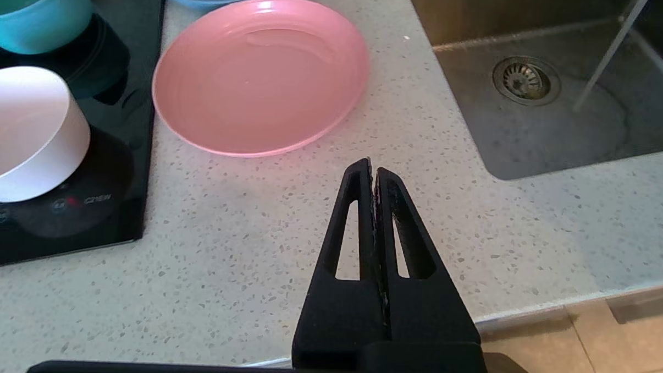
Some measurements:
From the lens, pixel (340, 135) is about 32.2 centimetres away.
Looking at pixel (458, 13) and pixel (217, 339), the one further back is pixel (458, 13).
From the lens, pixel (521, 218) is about 27.5 centimetres away.
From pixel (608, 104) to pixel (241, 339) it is 66.5 centimetres.
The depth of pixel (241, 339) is 25.0 centimetres.
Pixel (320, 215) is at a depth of 28.8 centimetres.
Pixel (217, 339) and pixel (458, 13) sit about 62.5 centimetres from each other.
